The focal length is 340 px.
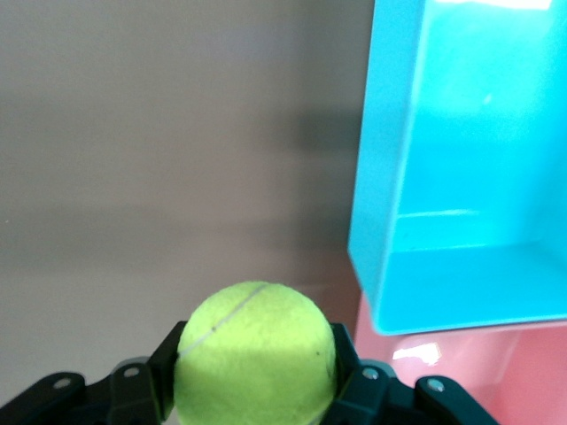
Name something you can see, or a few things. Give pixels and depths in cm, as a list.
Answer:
- blue bin [461, 169]: 30.6 cm
- ball [255, 355]: 12.0 cm

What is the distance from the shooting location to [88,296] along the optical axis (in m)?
0.308

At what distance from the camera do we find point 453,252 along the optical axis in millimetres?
329

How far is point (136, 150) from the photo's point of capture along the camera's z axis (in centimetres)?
25.9

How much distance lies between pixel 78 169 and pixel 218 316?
199mm

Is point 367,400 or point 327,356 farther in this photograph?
point 327,356

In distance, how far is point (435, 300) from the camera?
10.57 inches

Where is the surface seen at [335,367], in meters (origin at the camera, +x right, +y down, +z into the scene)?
(0.019, 0.058, 0.129)

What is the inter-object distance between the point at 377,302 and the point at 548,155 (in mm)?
220

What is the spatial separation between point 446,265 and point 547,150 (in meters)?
0.140

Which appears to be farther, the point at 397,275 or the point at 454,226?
the point at 454,226

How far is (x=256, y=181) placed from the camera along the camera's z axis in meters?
0.284

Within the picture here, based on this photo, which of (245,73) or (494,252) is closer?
(245,73)

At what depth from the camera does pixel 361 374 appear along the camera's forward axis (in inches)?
4.41

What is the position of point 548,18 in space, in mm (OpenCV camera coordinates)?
(200, -149, 260)

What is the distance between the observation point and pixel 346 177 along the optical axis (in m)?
0.294

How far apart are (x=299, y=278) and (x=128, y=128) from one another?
19.8cm

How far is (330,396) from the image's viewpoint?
0.405ft
